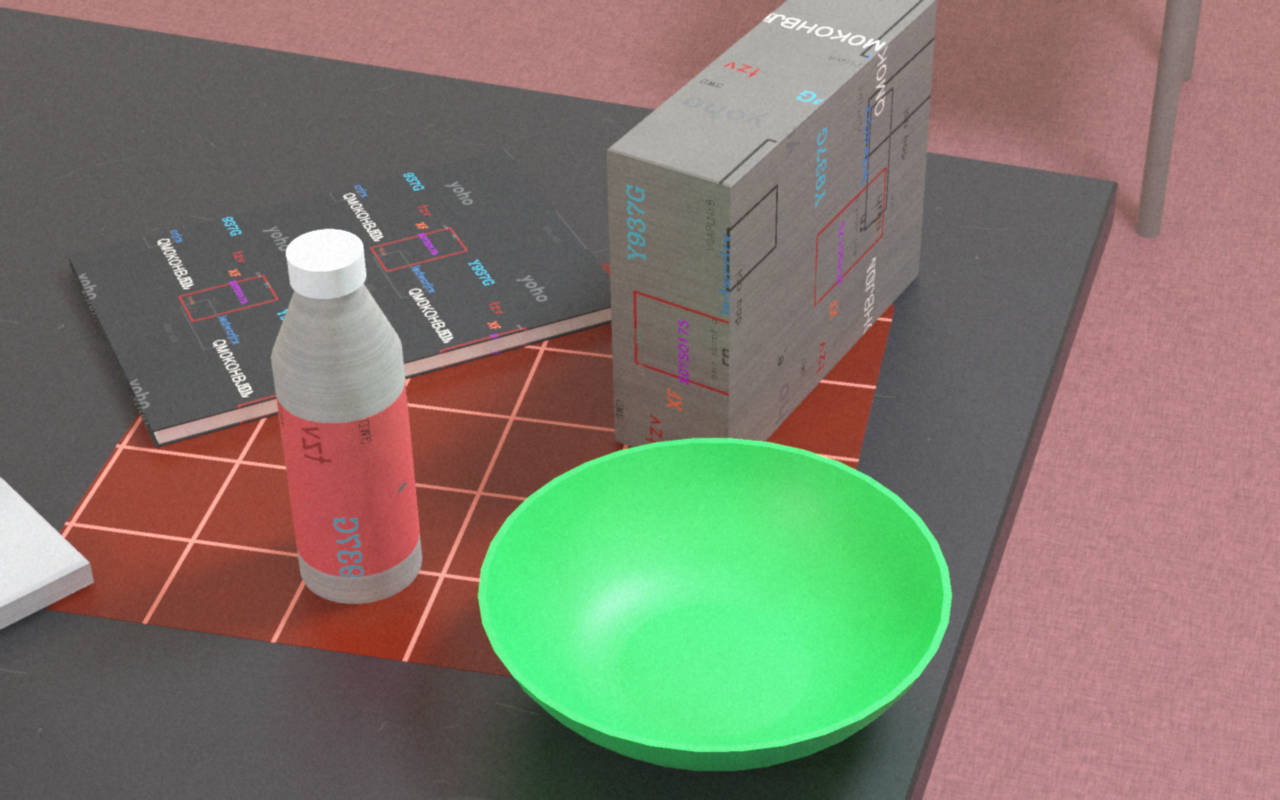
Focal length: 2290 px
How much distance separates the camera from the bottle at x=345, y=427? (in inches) About 36.2 inches from the camera.
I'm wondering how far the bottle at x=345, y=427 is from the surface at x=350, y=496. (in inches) Approximately 1.4 inches.
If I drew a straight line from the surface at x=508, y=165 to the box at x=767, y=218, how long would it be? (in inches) It comes to 11.5 inches.
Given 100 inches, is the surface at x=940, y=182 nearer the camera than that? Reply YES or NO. YES
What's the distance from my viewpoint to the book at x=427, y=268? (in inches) Roughly 45.8 inches.
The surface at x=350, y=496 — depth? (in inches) It's 37.0 inches away.
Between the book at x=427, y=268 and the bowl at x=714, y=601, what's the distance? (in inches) Best guess: 11.2 inches.
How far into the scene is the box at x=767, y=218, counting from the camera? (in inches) That's 38.8 inches.
